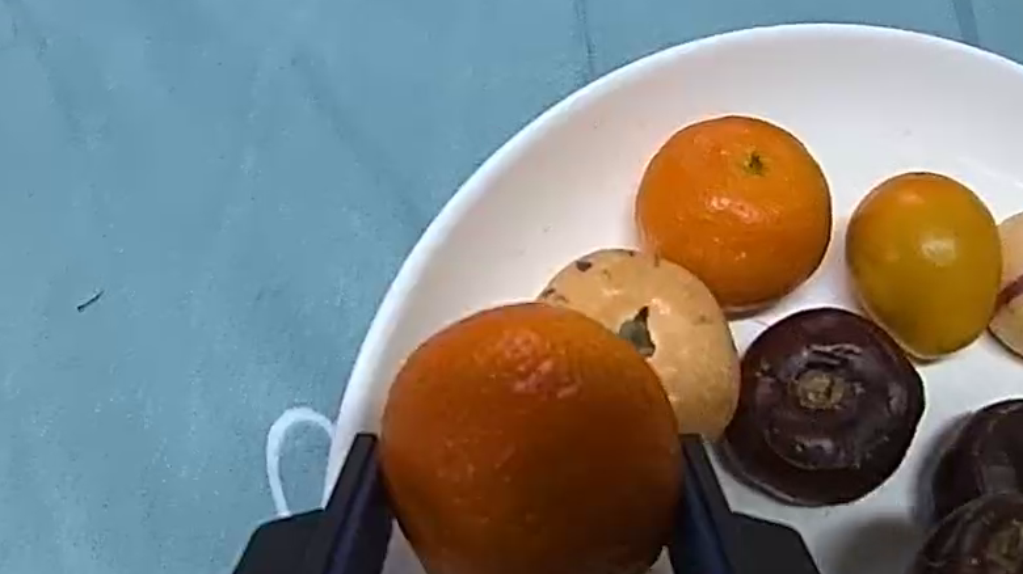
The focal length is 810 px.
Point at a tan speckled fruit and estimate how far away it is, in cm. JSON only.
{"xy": [662, 320], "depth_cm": 15.4}
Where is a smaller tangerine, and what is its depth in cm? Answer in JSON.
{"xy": [735, 209], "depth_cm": 16.4}
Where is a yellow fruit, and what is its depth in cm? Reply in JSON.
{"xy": [925, 265], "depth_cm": 16.1}
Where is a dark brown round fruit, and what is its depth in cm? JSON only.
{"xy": [822, 426], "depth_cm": 15.2}
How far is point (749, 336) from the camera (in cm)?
18.2
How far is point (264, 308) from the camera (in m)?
0.194
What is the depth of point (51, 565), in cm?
15.6
